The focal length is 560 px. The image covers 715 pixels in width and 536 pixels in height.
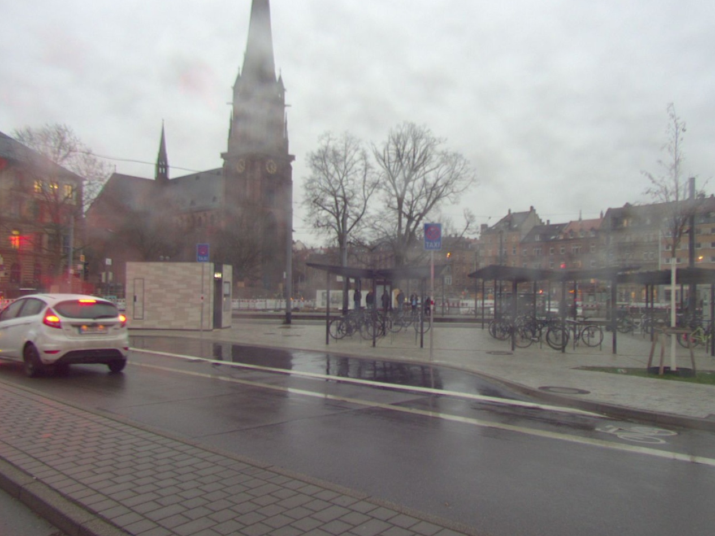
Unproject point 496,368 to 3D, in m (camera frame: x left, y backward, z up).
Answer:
(-2.98, -12.05, -2.10)

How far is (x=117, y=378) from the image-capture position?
10.2 m

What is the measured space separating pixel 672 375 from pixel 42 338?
12.2 m

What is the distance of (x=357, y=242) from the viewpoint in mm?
62357

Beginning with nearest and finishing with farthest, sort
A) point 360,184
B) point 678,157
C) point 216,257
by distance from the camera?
point 678,157 → point 216,257 → point 360,184

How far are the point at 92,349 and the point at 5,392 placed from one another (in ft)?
6.90

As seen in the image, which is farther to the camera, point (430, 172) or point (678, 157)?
point (430, 172)

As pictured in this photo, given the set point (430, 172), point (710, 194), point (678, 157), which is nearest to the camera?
point (710, 194)

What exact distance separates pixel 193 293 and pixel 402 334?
8.79 m

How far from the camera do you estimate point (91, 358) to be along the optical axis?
32.0 ft

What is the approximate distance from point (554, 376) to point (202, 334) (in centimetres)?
1586

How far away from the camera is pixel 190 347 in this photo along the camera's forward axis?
23.3 metres

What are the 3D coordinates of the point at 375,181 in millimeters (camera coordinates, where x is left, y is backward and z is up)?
(-2229, -70188, 10516)

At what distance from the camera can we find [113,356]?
32.8ft

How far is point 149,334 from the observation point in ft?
76.5

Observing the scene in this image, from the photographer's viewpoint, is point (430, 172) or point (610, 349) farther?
point (430, 172)

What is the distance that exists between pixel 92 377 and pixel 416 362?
6.71 meters

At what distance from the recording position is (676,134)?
12.6m

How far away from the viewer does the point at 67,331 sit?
955 centimetres

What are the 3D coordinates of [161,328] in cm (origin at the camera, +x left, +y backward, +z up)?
(814, -2339, -246)

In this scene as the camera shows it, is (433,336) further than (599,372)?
Yes

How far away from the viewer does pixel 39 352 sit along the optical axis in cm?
931

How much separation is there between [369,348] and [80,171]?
58.5 m
